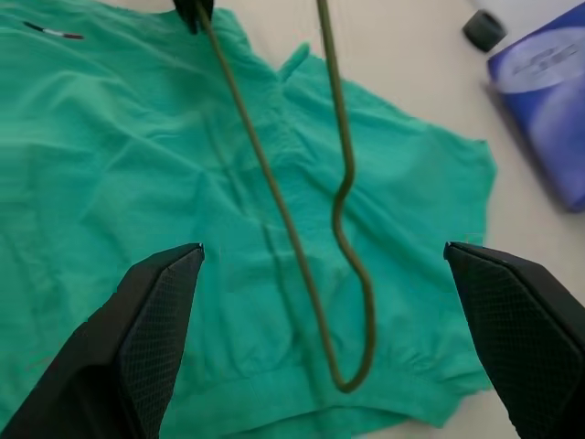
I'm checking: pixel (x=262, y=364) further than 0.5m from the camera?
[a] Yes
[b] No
[b] No
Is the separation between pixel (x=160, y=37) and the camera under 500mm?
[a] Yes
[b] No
[a] Yes
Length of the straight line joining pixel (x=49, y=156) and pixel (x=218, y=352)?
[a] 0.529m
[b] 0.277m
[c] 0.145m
[c] 0.145m
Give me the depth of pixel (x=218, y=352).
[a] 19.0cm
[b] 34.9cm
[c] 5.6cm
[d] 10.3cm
[a] 19.0cm
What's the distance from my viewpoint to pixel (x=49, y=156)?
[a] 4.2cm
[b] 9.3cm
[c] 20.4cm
[c] 20.4cm
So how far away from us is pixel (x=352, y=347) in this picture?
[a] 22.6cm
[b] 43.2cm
[a] 22.6cm
